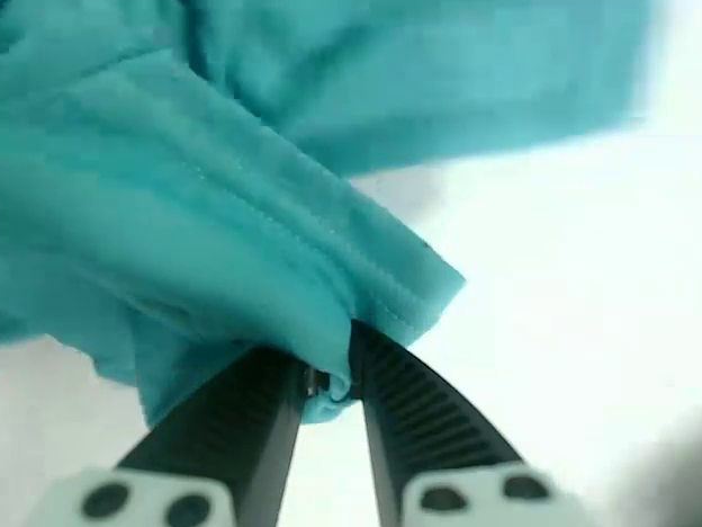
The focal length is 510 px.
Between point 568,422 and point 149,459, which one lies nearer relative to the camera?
point 149,459

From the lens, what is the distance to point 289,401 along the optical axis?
10.9 cm

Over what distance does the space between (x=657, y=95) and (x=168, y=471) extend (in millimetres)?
145

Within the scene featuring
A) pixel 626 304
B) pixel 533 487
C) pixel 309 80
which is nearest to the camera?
pixel 533 487

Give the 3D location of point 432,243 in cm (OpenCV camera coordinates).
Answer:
(2.4, -0.6, 14.9)

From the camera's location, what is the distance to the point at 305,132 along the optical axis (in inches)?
5.00

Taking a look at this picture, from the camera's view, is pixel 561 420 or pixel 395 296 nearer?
pixel 395 296

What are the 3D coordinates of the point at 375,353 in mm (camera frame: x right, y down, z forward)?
(6, 22, 122)

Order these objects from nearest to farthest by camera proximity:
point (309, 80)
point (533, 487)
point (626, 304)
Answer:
1. point (533, 487)
2. point (309, 80)
3. point (626, 304)

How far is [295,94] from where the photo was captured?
0.124m

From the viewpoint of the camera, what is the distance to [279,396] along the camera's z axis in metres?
0.104

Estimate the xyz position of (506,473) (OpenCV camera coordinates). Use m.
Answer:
(0.024, 0.033, 0.079)

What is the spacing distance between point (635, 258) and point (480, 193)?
52mm

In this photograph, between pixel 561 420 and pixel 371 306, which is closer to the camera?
pixel 371 306

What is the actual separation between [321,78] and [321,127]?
0.46 inches

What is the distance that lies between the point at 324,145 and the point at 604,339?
4.22 inches

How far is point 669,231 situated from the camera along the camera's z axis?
0.484 feet

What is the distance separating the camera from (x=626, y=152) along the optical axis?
139 mm

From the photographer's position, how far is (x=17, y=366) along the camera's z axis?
16.3cm

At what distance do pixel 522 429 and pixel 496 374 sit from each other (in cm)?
2.4

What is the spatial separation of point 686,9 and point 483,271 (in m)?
0.085

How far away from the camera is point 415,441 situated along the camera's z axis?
3.57 inches

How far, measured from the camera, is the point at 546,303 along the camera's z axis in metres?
0.156
